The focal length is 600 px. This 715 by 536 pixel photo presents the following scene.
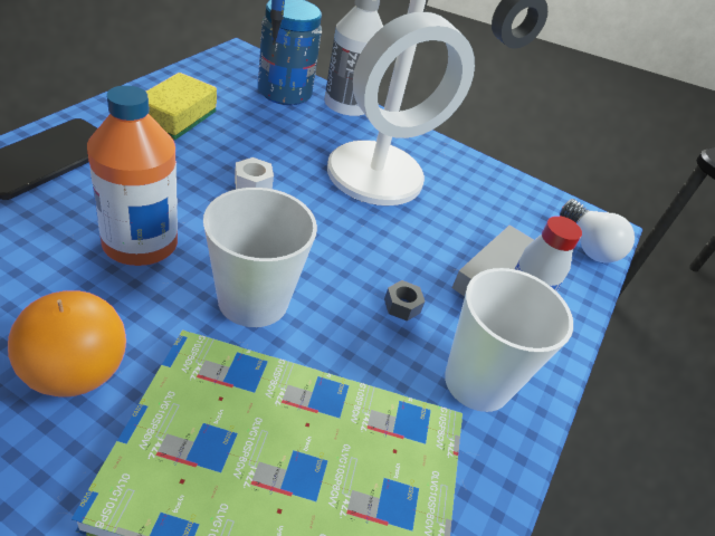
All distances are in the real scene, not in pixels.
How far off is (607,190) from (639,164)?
27.6 centimetres

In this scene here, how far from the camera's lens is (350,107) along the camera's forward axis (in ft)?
2.60

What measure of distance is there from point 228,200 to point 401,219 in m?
0.23

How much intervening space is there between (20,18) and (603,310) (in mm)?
2216

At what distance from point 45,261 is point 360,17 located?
45.6 centimetres

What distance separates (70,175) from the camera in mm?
611

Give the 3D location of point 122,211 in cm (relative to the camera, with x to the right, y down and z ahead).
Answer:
(-19.6, -4.7, 49.7)

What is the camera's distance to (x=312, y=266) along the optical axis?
583mm

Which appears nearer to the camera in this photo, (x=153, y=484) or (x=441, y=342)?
(x=153, y=484)

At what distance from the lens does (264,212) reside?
516mm

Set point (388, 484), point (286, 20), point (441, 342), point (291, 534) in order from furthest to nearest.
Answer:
point (286, 20) > point (441, 342) > point (388, 484) > point (291, 534)

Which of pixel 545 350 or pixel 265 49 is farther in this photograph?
pixel 265 49

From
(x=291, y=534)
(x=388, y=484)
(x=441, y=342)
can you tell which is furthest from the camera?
(x=441, y=342)

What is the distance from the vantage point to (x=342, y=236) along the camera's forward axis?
62.3 centimetres

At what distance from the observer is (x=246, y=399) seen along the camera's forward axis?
443 millimetres

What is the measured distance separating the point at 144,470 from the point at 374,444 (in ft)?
0.52

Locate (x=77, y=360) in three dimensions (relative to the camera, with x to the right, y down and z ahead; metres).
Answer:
(-0.187, 0.062, 0.399)

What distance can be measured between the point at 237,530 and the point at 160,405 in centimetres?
10.6

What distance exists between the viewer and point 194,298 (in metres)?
0.53

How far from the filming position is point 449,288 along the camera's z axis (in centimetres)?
59.7

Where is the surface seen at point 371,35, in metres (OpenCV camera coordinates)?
(0.017, -0.286, 0.733)

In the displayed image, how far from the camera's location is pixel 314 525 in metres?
0.39
